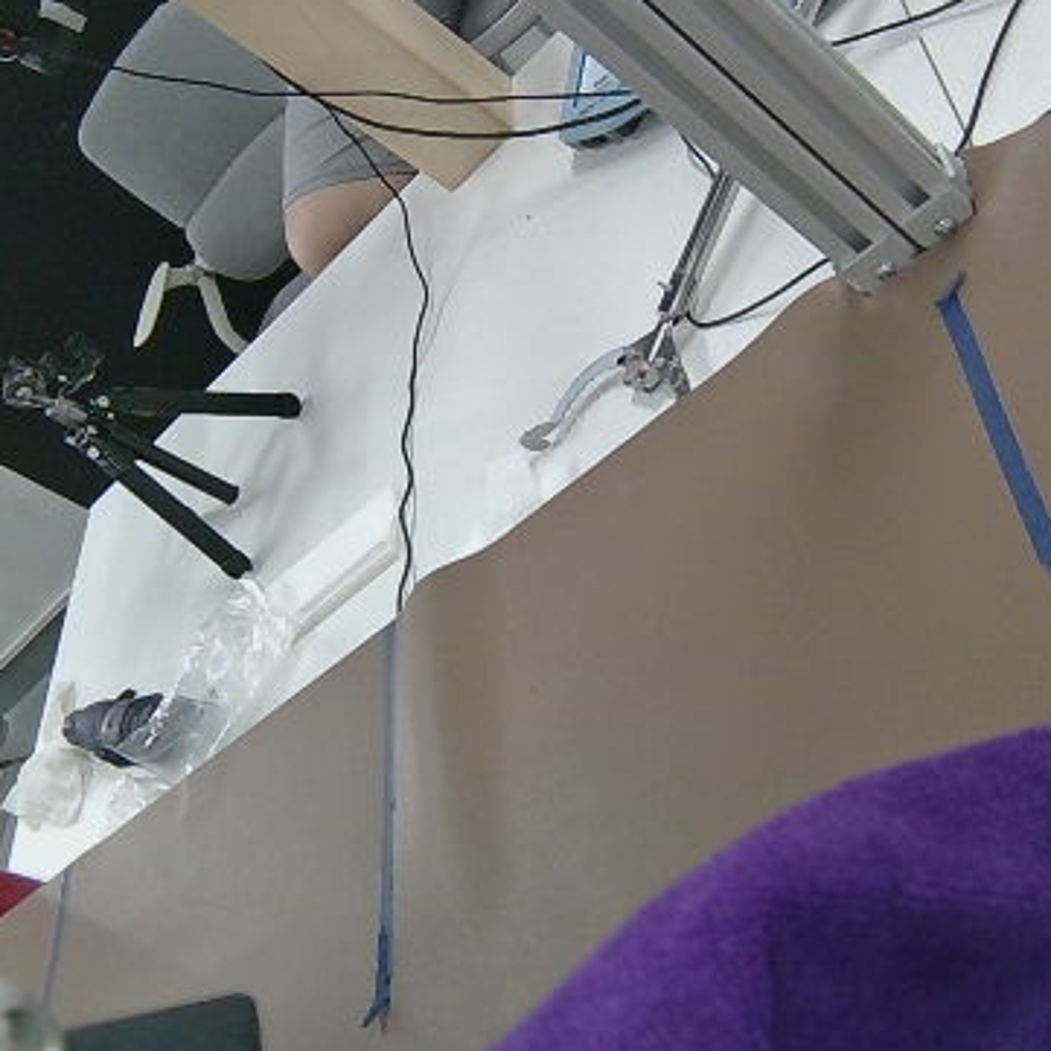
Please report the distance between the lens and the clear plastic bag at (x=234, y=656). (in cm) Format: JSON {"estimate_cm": 118.4}
